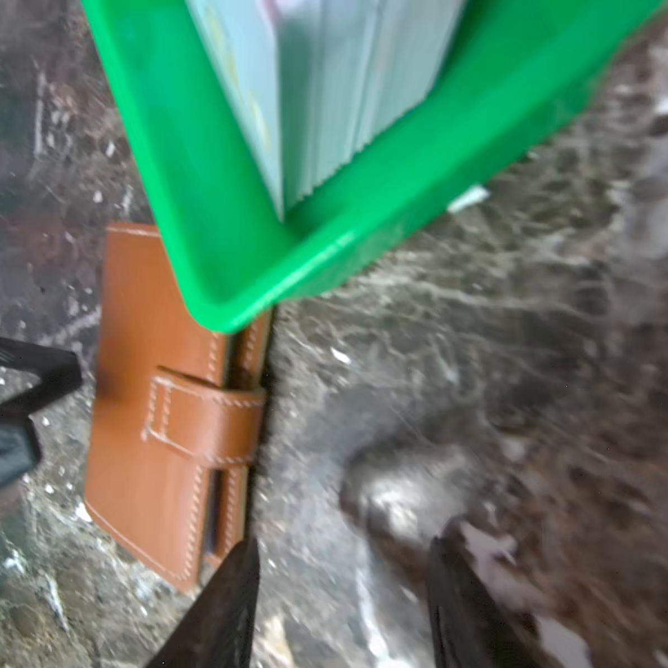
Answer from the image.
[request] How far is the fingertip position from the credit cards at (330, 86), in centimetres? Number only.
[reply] 10.1
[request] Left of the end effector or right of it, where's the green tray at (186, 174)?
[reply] left
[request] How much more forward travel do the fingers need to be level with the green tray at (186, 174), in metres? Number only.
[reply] 0.036
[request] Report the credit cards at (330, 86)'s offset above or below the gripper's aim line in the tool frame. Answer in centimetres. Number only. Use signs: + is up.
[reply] 9.7
